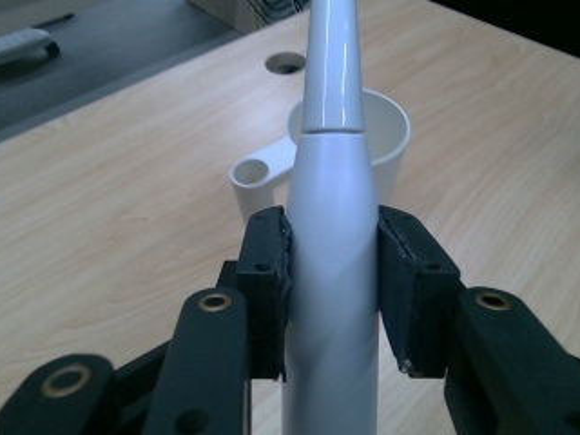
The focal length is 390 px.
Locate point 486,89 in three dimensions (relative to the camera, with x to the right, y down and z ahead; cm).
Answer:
(20.5, -13.3, 40.9)

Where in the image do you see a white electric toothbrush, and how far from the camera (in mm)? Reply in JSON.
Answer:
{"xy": [334, 207], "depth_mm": 92}

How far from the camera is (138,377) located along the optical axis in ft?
0.22

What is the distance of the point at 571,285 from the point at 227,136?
0.30 metres

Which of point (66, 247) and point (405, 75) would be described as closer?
point (66, 247)

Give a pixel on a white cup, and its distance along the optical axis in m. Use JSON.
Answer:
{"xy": [385, 136], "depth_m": 0.259}

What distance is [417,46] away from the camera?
1.523 ft

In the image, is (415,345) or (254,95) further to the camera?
(254,95)

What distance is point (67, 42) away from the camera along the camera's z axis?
170.3 cm

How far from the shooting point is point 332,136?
0.09 m

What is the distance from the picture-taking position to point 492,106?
1.285ft

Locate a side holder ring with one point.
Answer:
(254, 173)

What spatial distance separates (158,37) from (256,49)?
1489 millimetres

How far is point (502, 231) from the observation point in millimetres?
298

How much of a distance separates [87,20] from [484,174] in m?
2.07

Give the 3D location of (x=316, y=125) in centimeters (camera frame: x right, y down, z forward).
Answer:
(0.6, -2.2, 9.4)

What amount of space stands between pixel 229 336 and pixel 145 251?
258mm

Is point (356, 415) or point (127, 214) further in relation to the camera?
point (127, 214)

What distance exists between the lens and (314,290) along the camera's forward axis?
0.303 feet

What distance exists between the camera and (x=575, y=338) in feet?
0.81
